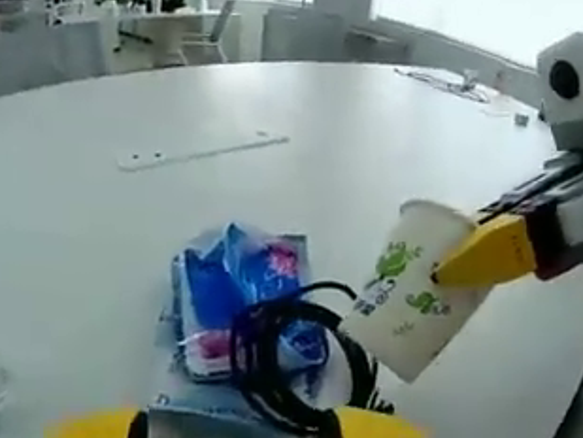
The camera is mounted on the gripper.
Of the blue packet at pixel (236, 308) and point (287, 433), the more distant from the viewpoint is the blue packet at pixel (236, 308).
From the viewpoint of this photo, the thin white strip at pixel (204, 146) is 623mm away.
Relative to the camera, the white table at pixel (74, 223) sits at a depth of 401mm.
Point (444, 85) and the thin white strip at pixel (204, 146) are 1291mm apart.
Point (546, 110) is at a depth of 209mm.
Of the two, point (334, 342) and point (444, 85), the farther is point (444, 85).
